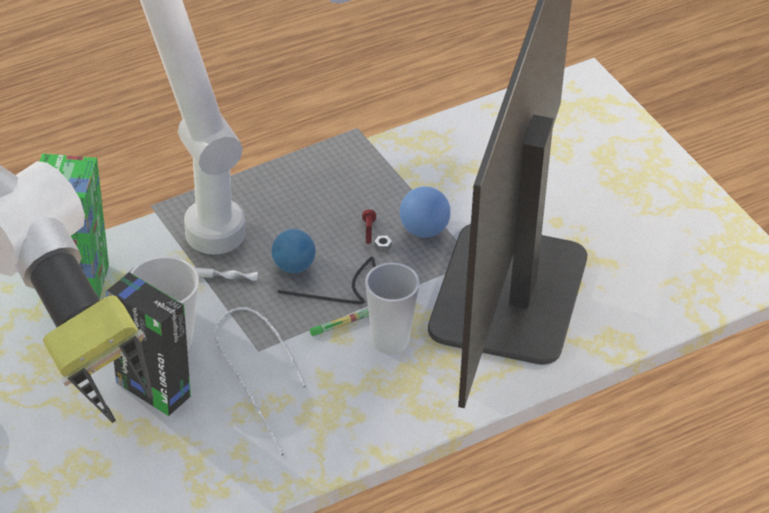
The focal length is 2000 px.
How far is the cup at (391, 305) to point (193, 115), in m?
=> 0.33 m
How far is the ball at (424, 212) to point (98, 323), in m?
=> 0.66 m
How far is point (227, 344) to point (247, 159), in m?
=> 1.32 m
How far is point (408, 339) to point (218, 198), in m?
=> 0.31 m
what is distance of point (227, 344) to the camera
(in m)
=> 2.47 m
